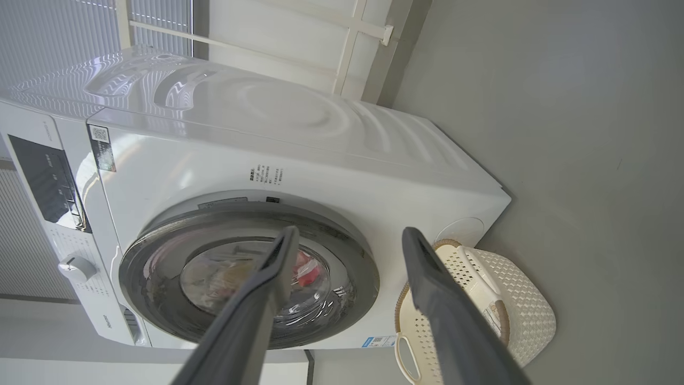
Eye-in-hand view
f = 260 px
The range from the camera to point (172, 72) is 51cm.
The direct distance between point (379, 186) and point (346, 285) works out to 22cm.
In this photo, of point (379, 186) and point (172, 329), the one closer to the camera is point (379, 186).
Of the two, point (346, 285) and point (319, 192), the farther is point (346, 285).
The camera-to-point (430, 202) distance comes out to 46cm.
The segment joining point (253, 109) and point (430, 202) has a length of 36cm.
